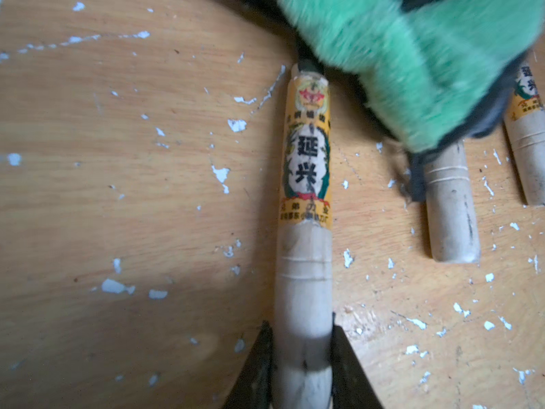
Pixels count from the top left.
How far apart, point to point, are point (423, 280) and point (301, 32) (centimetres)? The distance is about 14.0cm.
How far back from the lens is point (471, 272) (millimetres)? Point (471, 272) sits about 139mm away.
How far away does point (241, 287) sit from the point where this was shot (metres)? Approximately 0.106m.
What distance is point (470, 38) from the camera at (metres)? Somewhere near 0.082m.
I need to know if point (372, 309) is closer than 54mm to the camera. no
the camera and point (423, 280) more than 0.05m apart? yes
